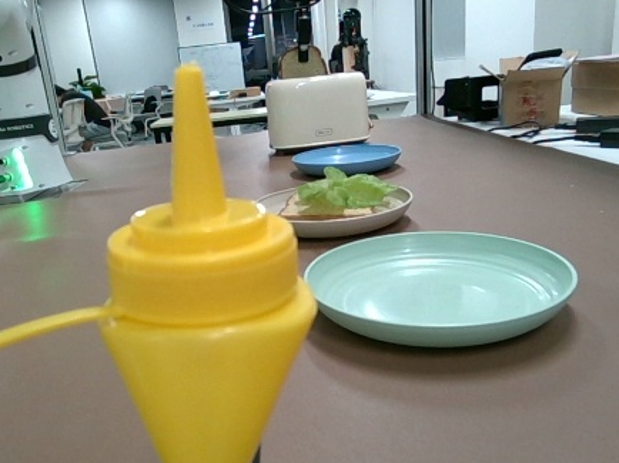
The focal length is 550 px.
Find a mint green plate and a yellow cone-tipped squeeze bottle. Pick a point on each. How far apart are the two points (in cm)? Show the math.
Mint green plate: at (430, 289), depth: about 43.8 cm
Yellow cone-tipped squeeze bottle: at (211, 304), depth: about 9.4 cm
Difference across the image: about 14.0 cm
Depth difference = 43.8 - 9.4 = 34.4 cm
Distance = sqrt(difference across the image^2 + depth difference^2) = sqrt(14.0^2 + 34.4^2) = 37.1 cm
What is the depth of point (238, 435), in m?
0.101
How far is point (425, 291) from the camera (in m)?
0.436
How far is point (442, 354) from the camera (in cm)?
35.3
